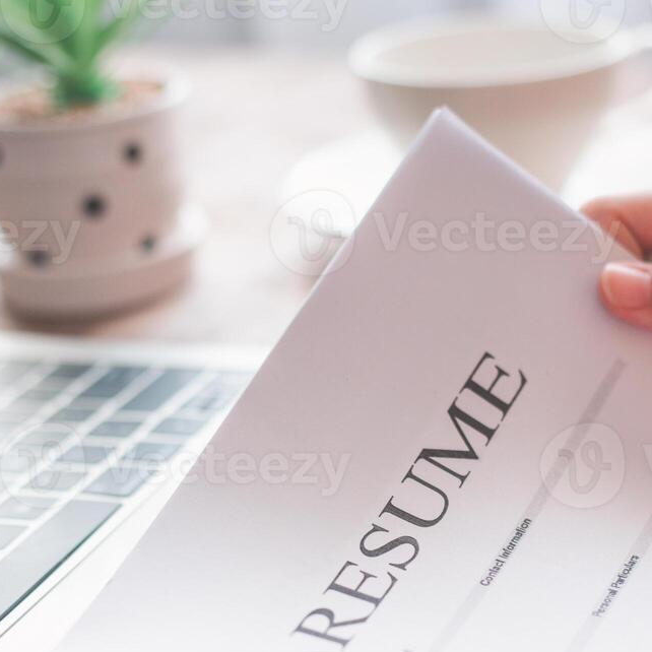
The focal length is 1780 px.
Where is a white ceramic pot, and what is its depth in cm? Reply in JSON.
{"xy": [87, 197], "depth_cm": 60.9}
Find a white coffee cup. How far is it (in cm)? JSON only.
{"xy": [515, 82], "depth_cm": 59.1}
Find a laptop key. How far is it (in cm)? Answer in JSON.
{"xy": [9, 580], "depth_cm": 46.3}
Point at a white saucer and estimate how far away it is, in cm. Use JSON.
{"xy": [600, 172], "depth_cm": 64.7}
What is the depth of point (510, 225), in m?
0.467
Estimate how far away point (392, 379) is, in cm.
45.2
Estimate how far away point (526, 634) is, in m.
0.420
